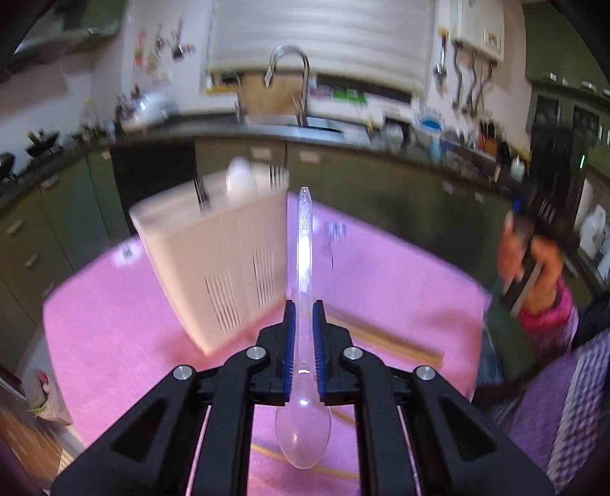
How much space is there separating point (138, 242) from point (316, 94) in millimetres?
1265

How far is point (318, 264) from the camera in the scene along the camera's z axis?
362 millimetres

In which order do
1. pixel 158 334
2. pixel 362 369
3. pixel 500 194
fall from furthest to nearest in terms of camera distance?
pixel 500 194 → pixel 158 334 → pixel 362 369

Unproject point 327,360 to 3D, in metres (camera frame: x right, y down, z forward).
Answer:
(0.009, 0.038, 0.075)

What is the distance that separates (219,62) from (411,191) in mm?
1418

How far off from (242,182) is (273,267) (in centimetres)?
9.4

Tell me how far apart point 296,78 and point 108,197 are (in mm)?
1367

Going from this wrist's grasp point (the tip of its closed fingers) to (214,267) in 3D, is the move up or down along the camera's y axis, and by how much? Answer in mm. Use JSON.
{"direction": "up", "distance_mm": 22}

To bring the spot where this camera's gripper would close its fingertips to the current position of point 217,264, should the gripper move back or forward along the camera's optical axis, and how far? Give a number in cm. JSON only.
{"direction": "forward", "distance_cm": 5.1}

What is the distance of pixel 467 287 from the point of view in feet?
1.15

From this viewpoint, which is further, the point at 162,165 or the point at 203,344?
the point at 162,165

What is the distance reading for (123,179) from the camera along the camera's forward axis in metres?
0.98

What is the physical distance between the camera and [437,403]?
0.05 meters

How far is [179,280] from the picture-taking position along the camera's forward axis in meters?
0.16

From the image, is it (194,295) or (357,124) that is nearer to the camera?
(194,295)

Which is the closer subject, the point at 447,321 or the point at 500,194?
the point at 447,321

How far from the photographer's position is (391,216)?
945mm

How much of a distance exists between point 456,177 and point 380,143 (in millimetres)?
355

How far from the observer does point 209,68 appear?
1120 millimetres

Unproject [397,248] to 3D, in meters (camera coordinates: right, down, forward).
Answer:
(0.180, -0.004, 0.421)

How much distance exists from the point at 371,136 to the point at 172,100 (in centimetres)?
134.4

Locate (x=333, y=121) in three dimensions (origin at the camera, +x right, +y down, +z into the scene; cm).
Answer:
(17.9, -75.5, 122.3)

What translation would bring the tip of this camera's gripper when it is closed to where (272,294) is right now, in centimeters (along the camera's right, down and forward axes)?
(-3.5, 1.5, 13.4)

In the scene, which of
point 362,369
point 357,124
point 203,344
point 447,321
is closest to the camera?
point 362,369

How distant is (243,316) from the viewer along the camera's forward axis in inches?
9.35

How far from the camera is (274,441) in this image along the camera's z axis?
0.16 m

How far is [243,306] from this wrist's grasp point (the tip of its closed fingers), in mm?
118
